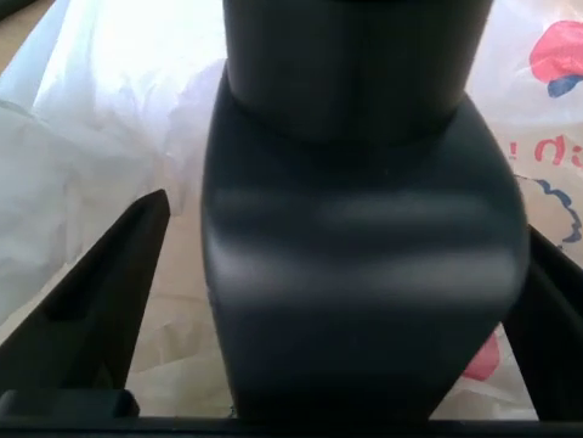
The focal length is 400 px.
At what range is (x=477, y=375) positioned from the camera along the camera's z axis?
151mm

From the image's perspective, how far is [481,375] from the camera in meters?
0.15

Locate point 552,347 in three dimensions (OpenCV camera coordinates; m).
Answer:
(0.054, 0.027, 0.082)

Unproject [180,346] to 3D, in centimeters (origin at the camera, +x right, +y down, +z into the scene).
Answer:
(-4.1, 4.6, 14.4)

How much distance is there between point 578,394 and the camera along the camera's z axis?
0.243 feet

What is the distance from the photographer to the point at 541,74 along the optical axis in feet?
0.49

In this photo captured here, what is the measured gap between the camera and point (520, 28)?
0.460ft

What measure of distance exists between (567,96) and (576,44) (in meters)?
0.02

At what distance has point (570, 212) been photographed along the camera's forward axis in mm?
173

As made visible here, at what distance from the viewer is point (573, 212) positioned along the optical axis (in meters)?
0.17

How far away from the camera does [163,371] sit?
13.9 cm

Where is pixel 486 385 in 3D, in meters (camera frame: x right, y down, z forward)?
(0.074, 0.063, 0.149)

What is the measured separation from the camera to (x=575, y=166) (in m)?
0.17
